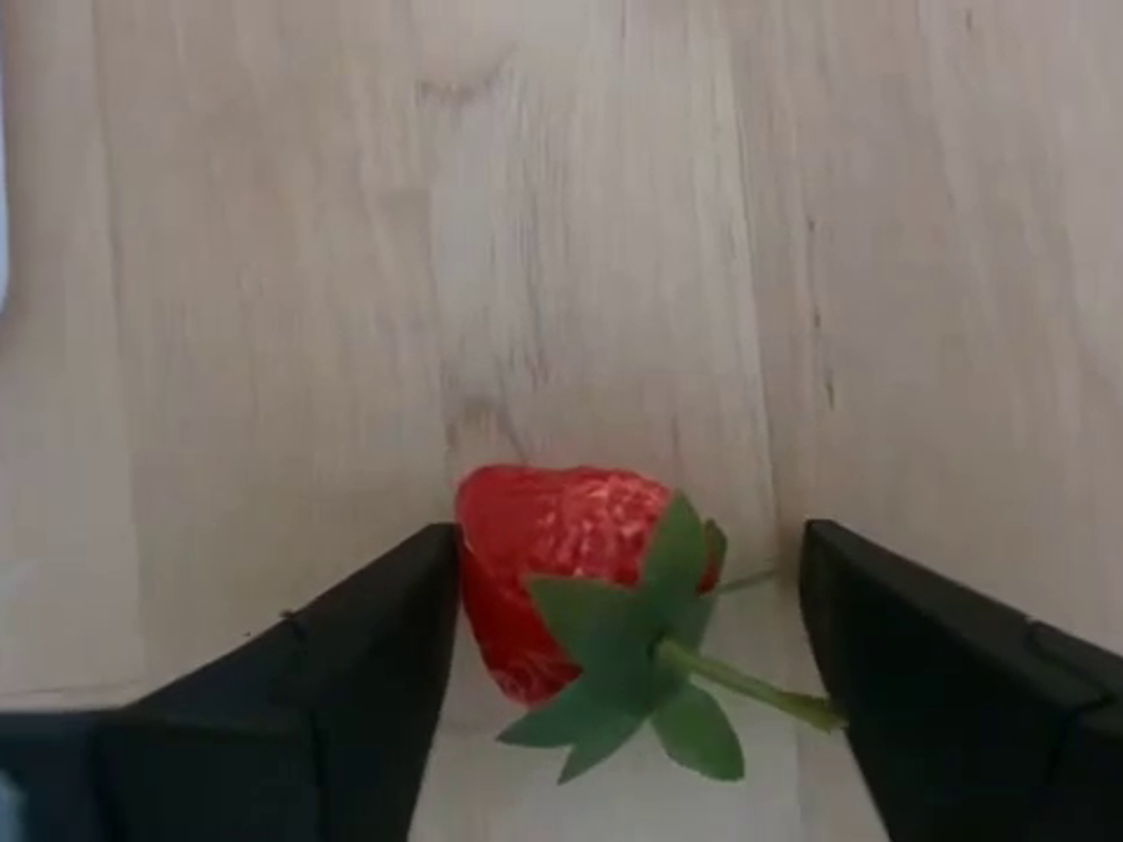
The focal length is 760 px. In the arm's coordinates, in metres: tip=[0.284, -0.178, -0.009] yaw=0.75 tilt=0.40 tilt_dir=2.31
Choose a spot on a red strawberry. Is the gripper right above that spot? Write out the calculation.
Red strawberry: at (567, 564)
Going straight down, the gripper lands at: (626, 552)
Offset right in the picture ~ -0.009 m
Offset up in the picture ~ 0.002 m
Picture right, in the arm's axes = (cos(yaw), sin(yaw)) = (cos(0.75), sin(0.75)) = (0.732, 0.682)
Picture up, in the arm's axes = (-sin(yaw), cos(yaw)) = (-0.682, 0.732)
Move = offset right * picture right + offset up * picture up = -0.009 * (0.732, 0.682) + 0.002 * (-0.682, 0.732) = (-0.008, -0.005) m
Goal = tip + move = (0.284, -0.178) + (-0.008, -0.005) = (0.276, -0.183) m
Length of the move = sqrt((-0.008)**2 + (-0.005)**2) = 0.009 m
Lined up (within 0.02 m)? 0.009 < 0.02, so yes
